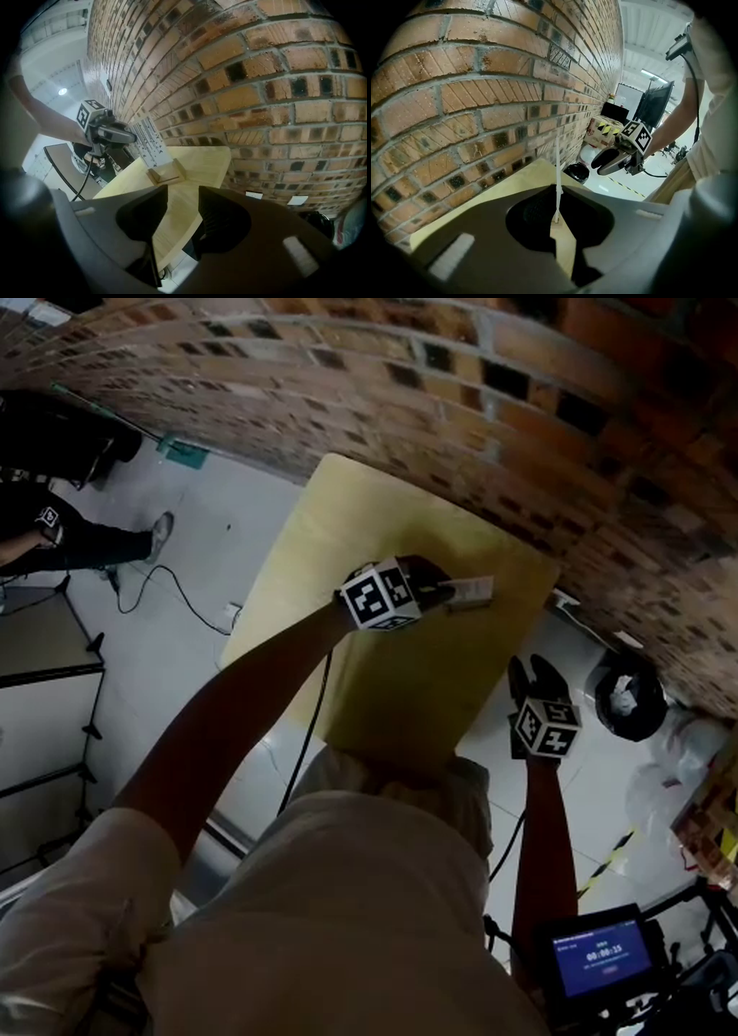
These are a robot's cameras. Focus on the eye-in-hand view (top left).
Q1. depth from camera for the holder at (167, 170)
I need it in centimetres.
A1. It's roughly 25.2 cm from the lens.

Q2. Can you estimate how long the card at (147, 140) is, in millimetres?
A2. Best guess, 133 mm.

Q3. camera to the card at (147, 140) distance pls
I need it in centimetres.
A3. Maybe 21.4 cm.

